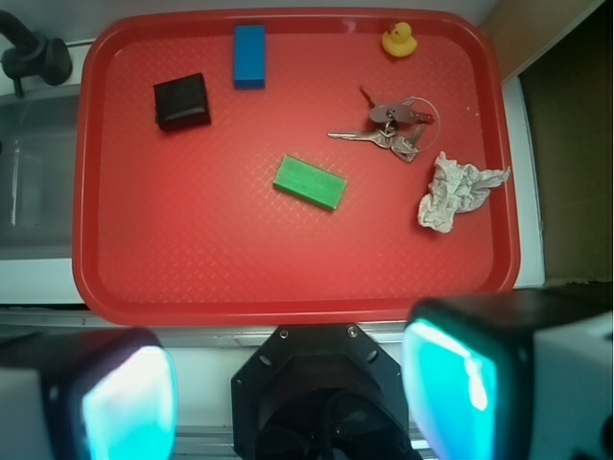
Need depth of the surface at [570, 179] from the camera. (Unit: centimeters) No need to be exact. Reply in plain English.
27 cm or so.
At which pixel can you see a yellow duck, and how far away, in centimeters?
[400, 40], 30 cm
Please determine how far apart the surface at [39, 66] and the surface at [227, 63] are. (Unit: centimeters) No need to be exact. Reply in plain English.
18 cm
Locate the red tray and estimate the distance from the camera (centimeters).
[193, 241], 29 cm
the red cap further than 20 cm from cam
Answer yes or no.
I can't tell, because I don't see any red cap.
Where in the image can you see a green block?
[309, 183]
